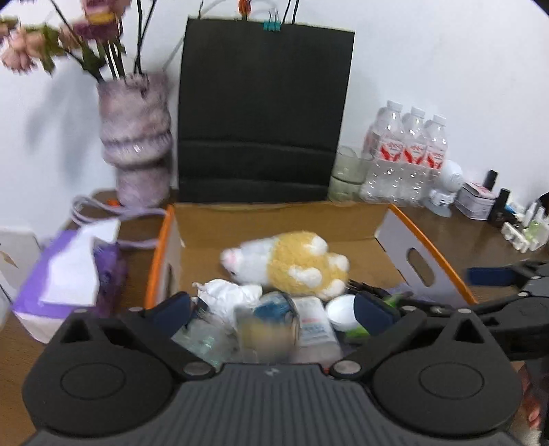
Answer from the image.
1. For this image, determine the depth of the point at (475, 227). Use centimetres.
51.3 cm
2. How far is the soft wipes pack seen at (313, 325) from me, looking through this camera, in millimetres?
219 mm
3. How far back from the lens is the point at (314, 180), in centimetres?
41.9 cm
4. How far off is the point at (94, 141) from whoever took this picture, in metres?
0.441 m
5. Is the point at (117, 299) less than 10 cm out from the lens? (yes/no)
no
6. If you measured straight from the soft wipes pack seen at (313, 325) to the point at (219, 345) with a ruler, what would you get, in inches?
3.4 in
